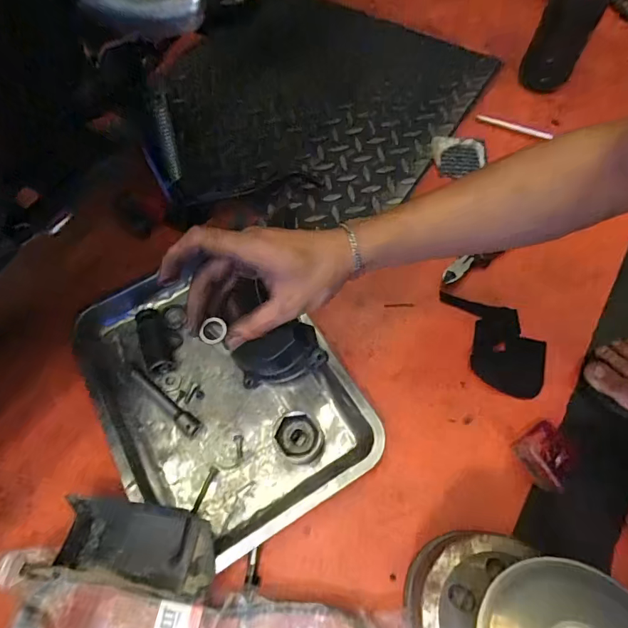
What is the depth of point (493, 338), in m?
0.535
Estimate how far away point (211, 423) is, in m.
0.481
